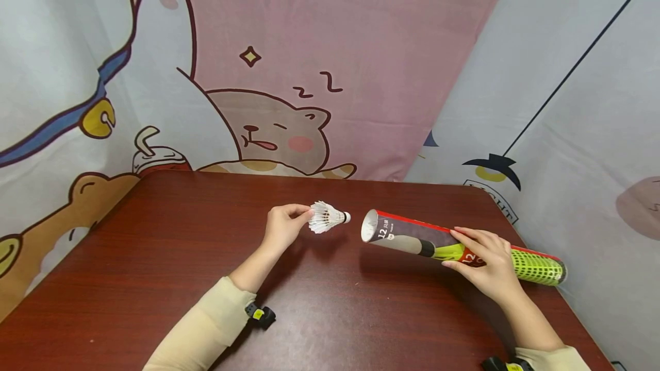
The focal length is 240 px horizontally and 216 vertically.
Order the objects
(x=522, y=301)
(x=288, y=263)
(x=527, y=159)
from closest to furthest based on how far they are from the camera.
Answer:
(x=522, y=301), (x=288, y=263), (x=527, y=159)

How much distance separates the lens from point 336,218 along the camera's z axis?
46.2cm

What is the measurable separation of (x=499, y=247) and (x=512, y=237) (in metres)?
0.25

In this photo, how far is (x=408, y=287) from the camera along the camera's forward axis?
47.4cm

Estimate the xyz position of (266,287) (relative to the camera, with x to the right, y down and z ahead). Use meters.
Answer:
(-0.111, 0.215, 0.470)

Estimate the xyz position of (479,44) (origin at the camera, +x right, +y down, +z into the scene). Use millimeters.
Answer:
(286, -290, 443)

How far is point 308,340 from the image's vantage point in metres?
0.40

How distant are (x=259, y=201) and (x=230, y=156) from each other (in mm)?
170

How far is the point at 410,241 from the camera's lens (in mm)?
404

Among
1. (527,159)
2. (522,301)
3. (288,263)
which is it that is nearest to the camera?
(522,301)

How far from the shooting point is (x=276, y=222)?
1.405 ft

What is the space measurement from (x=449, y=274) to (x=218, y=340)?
0.43m

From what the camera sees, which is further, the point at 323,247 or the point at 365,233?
the point at 323,247

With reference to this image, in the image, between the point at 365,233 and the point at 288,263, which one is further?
the point at 288,263

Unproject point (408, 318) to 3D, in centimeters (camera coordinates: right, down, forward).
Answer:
(15.3, 26.0, 43.3)

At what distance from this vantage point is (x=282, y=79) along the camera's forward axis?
0.51 metres

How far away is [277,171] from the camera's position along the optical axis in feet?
2.35

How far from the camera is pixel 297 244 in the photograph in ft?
1.78

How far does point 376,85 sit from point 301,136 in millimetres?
219

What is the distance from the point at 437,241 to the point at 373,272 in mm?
154

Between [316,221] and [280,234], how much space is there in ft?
0.29

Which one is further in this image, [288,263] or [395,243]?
[288,263]

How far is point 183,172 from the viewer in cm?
72.0
